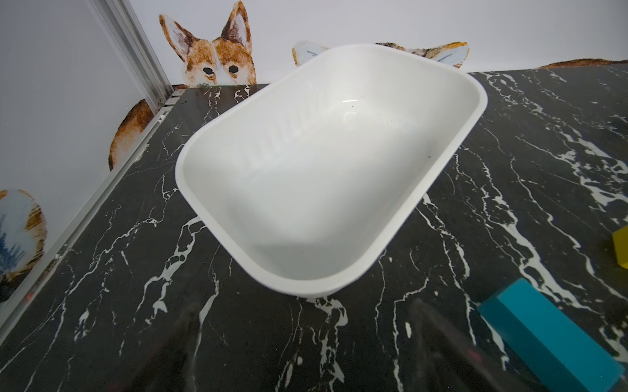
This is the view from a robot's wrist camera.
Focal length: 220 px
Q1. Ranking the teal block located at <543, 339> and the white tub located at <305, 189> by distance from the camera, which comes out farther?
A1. the white tub

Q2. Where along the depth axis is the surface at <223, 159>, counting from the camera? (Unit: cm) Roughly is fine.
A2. 20 centimetres

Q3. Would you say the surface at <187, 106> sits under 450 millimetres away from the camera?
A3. yes

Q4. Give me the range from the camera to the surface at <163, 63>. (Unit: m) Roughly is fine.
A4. 0.39 metres

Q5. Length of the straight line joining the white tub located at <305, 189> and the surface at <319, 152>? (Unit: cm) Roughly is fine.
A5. 5 centimetres

